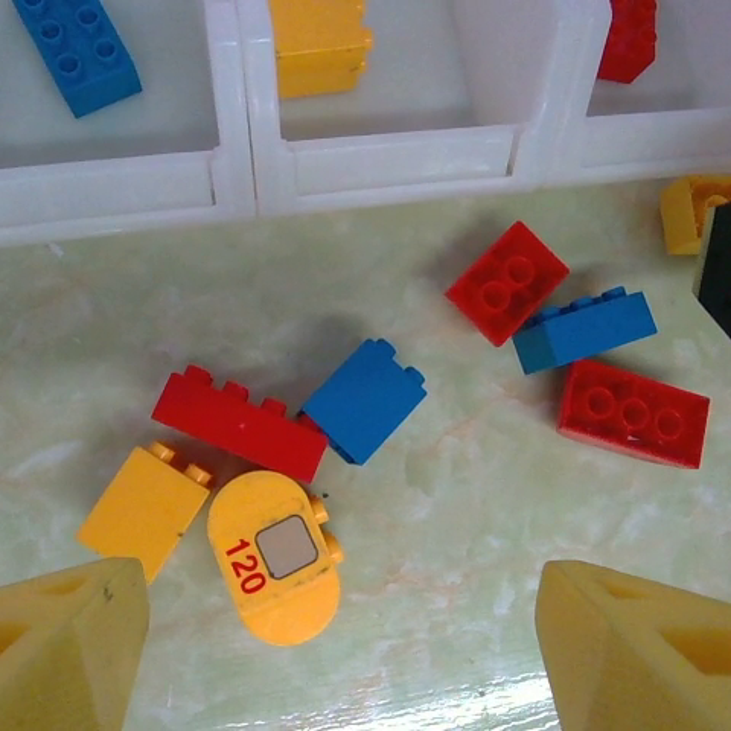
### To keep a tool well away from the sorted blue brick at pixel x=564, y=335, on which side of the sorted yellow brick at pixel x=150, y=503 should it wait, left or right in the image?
left

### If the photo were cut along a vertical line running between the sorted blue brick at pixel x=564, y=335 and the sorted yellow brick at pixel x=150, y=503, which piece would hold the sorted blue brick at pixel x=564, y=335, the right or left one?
right

